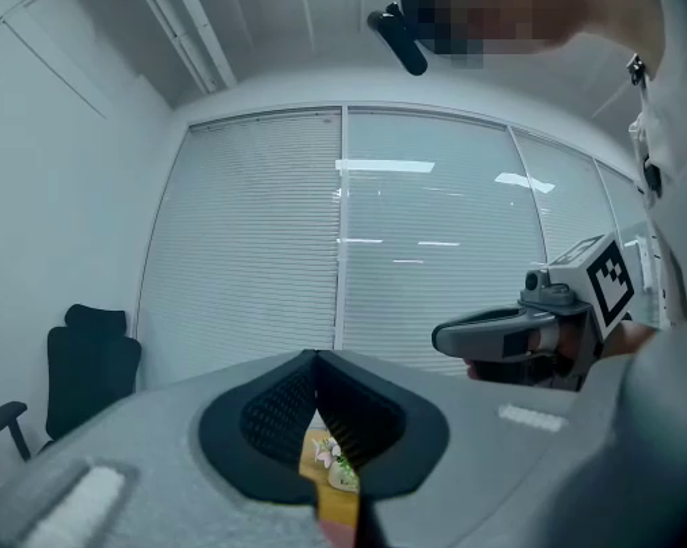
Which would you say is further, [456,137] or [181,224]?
[456,137]

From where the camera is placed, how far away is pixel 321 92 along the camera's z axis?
0.994m

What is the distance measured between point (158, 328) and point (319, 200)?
1.086m

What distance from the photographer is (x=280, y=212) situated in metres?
0.906

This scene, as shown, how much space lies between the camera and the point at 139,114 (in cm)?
71.0

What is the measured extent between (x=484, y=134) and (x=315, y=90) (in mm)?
1089

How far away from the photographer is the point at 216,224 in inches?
35.08

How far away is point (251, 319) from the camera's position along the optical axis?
2.752 ft

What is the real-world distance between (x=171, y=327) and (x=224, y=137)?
45.75 inches

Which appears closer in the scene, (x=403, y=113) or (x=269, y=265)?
(x=269, y=265)

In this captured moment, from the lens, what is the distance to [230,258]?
0.871 metres

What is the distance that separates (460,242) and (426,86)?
3.590 feet

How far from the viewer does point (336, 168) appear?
941mm

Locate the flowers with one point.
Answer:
(330, 452)

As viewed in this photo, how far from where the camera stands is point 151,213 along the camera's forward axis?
86.8 cm

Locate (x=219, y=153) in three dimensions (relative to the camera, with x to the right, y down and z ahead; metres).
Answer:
(-0.723, -0.713, 0.949)

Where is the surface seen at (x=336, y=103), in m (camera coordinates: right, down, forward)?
(-0.011, -0.995, 0.970)
